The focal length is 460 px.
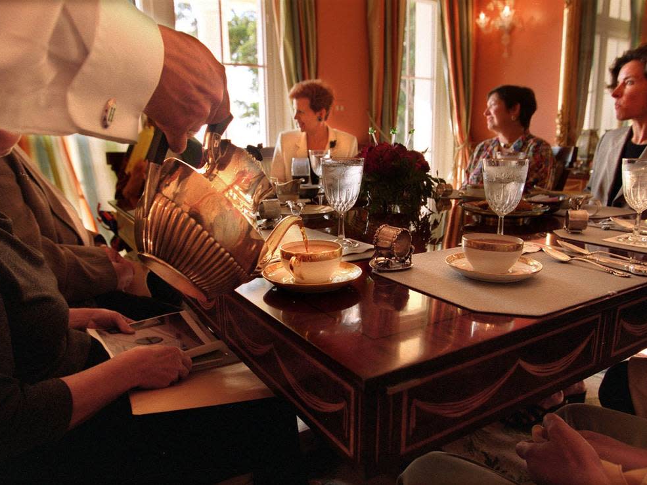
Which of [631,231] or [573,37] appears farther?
[573,37]

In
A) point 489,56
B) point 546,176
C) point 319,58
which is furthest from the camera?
point 489,56

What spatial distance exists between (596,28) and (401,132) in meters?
2.21

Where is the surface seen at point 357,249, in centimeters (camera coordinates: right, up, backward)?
(8, -2, -112)

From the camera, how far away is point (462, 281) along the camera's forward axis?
86cm

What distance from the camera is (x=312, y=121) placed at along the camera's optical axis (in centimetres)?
340

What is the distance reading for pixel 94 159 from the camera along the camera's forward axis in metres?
3.36

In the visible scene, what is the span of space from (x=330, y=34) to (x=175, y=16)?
150 centimetres

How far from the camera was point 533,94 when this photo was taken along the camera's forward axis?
2961 mm

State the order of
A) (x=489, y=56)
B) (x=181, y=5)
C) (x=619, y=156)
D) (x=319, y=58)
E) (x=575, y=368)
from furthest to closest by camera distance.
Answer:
(x=489, y=56), (x=319, y=58), (x=181, y=5), (x=619, y=156), (x=575, y=368)

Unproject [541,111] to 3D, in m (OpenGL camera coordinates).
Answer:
(2.41, 1.45, -5.06)

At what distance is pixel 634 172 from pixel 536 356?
769 millimetres

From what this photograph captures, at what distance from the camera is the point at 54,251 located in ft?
4.41

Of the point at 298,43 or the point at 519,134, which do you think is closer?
the point at 519,134

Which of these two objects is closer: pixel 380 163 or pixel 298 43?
pixel 380 163

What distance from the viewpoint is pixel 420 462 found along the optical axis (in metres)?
0.67

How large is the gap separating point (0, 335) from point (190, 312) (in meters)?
0.56

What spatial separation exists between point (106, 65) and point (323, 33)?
461 centimetres

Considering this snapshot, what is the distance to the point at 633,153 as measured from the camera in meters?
2.06

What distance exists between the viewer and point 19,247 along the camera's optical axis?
2.63 feet

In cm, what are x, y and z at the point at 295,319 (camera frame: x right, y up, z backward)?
(-4, -12, -70)

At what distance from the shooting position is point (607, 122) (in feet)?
15.2

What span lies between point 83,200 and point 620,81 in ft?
11.0
